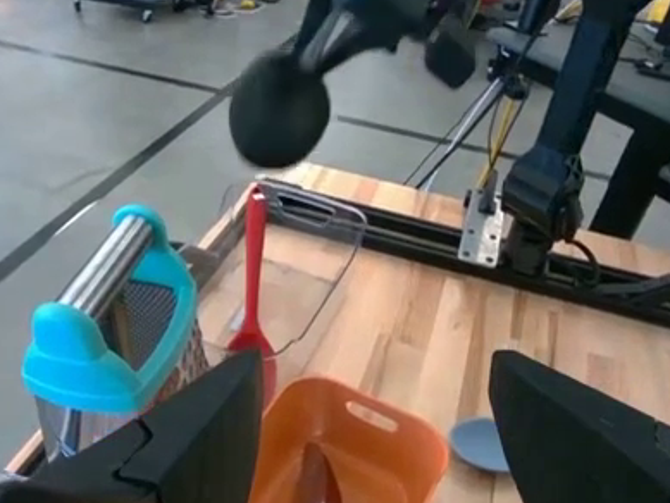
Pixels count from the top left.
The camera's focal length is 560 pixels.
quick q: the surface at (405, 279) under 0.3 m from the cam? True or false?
False
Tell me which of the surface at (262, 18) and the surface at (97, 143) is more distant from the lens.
surface at (262, 18)
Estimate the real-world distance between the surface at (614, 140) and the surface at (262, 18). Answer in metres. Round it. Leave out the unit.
2.6
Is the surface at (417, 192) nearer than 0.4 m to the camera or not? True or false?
False
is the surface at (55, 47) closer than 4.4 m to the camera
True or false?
True
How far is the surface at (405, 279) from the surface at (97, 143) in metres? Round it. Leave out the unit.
2.3
